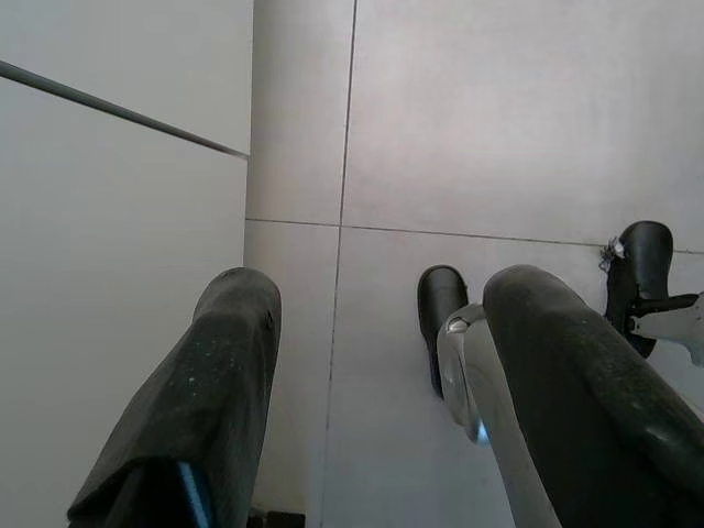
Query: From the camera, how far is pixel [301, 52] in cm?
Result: 61.5 cm
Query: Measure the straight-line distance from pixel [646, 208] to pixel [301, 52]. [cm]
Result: 51.7 cm
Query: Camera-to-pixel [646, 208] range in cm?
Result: 59.9 cm
